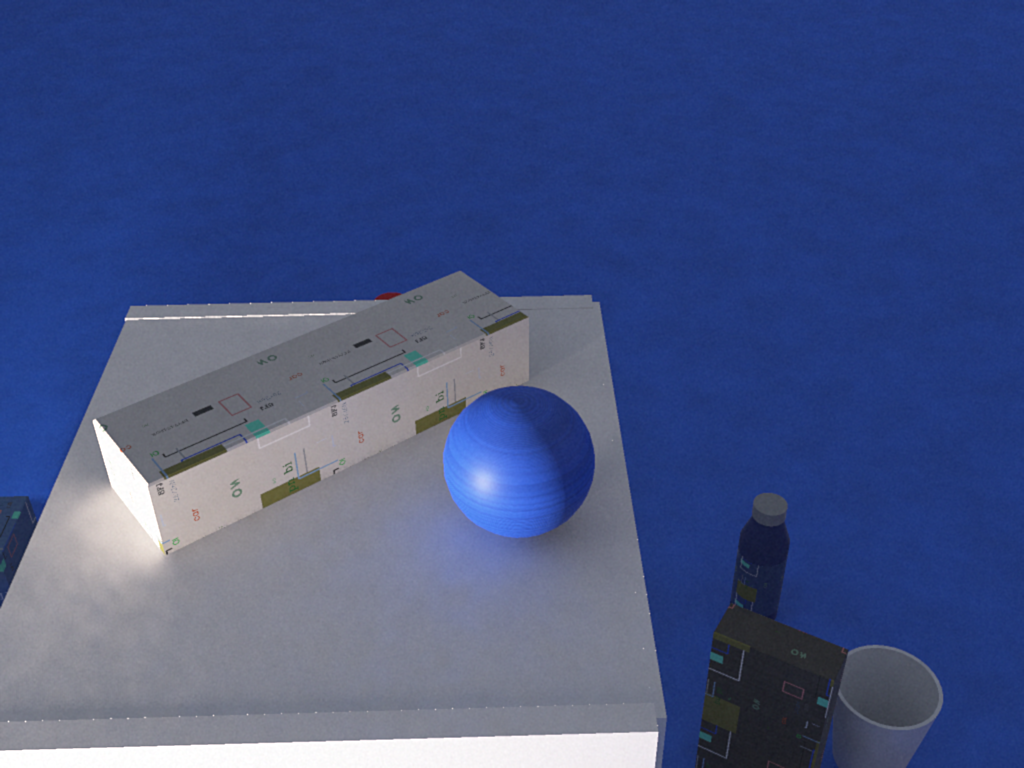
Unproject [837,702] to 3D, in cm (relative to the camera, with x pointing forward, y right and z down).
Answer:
(93.0, 26.1, 25.6)

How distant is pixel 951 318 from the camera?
1519mm

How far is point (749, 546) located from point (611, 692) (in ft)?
2.265

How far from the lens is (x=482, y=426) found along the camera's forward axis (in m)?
0.413

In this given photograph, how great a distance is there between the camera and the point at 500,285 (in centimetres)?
159.8

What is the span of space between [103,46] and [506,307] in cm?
212.6

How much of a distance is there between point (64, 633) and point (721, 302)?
1.247 metres

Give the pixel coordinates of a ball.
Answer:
[519, 461]

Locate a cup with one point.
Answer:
(884,700)

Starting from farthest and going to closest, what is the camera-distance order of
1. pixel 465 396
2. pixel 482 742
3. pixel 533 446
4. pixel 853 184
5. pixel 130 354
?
1. pixel 853 184
2. pixel 130 354
3. pixel 465 396
4. pixel 533 446
5. pixel 482 742

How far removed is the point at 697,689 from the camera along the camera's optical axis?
1.042 metres

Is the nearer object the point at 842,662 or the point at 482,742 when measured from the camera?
the point at 482,742

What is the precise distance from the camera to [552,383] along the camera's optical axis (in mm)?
521

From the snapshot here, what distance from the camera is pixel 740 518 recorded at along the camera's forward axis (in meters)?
1.219

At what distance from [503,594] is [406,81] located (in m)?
1.893

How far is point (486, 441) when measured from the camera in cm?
41.0

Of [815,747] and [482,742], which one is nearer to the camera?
[482,742]

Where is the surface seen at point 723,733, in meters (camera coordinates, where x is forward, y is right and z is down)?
(0.929, 0.170, 0.280)

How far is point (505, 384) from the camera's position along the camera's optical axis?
0.513m
